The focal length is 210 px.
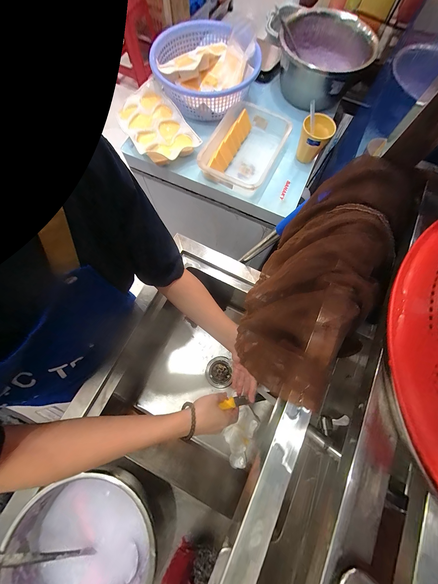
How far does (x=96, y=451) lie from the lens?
10.71 inches

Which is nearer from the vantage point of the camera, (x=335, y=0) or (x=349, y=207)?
(x=349, y=207)

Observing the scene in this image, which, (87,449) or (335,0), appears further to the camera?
(335,0)

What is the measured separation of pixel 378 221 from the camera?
0.18 meters

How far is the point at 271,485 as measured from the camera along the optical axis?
0.14 m

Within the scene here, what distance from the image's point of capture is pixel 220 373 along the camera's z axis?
80.7 centimetres

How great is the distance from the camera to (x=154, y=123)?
577 mm

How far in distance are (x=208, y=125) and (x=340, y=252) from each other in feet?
2.12

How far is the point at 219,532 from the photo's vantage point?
1.477 ft

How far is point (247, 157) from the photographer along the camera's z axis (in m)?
0.61

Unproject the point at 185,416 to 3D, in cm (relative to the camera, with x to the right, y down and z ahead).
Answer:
(-5.3, 19.7, 32.6)

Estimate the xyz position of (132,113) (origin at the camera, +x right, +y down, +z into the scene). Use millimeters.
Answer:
(-246, -512, 589)

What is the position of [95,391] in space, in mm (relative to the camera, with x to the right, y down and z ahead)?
(-308, 248, 513)

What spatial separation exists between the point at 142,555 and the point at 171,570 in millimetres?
74

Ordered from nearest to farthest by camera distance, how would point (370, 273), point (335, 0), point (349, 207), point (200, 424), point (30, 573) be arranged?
1. point (370, 273)
2. point (349, 207)
3. point (200, 424)
4. point (30, 573)
5. point (335, 0)

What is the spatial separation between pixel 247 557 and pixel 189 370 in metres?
0.67

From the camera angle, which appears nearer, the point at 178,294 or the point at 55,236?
the point at 55,236

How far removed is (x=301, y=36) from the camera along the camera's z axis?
65.7 cm

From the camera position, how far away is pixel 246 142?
2.044 feet

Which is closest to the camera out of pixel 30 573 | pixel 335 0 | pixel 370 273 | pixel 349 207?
pixel 370 273

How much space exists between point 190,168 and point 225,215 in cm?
16.6

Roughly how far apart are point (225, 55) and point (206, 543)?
1.24 meters

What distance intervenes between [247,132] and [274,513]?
0.78 meters
